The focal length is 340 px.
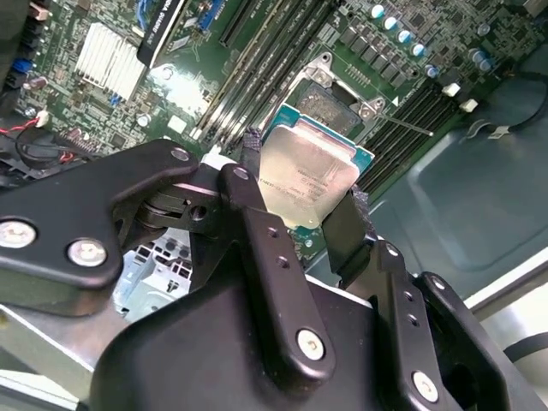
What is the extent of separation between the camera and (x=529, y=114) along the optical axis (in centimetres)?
22.1

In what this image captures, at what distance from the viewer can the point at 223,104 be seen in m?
0.275

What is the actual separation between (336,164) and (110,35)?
8.24 inches

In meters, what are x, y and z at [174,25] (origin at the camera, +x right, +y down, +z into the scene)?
(-0.054, -0.098, 0.186)

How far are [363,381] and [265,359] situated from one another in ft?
0.075

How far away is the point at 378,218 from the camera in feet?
0.996

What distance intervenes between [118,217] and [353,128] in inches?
9.21

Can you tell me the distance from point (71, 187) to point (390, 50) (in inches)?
9.65

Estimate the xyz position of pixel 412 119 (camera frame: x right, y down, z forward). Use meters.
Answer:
(0.113, -0.068, 0.275)

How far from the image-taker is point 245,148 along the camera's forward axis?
133mm

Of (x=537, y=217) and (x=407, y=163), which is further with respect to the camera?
(x=407, y=163)

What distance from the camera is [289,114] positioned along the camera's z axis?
0.446 ft

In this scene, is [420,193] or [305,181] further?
[420,193]

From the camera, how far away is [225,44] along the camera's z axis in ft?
0.821

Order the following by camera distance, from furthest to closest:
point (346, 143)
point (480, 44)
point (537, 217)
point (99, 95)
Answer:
point (99, 95) > point (480, 44) > point (537, 217) > point (346, 143)

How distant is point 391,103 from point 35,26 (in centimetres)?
27.5

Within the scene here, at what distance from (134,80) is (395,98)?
0.673ft

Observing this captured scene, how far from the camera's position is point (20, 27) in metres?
0.228

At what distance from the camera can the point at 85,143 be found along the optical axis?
11.86 inches

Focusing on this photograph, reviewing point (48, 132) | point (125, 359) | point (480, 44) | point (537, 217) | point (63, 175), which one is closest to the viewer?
point (125, 359)

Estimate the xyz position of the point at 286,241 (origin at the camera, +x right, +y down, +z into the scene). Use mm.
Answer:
(3, 10, 86)

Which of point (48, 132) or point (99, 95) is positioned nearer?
point (99, 95)

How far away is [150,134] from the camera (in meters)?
0.295
